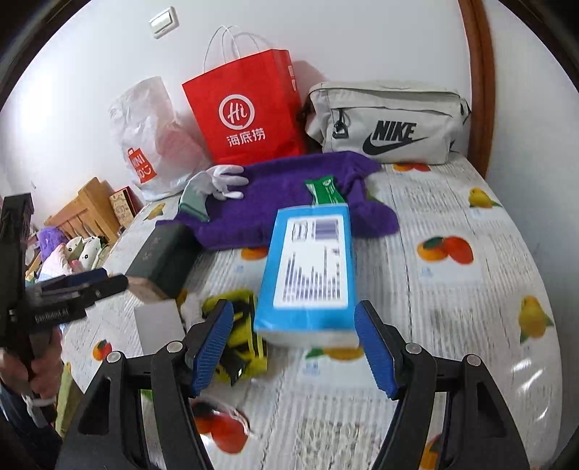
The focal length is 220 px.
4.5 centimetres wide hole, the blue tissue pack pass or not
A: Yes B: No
B
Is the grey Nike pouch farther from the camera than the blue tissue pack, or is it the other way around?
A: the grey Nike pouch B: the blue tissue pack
A
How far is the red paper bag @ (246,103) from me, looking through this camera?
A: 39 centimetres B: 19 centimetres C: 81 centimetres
A
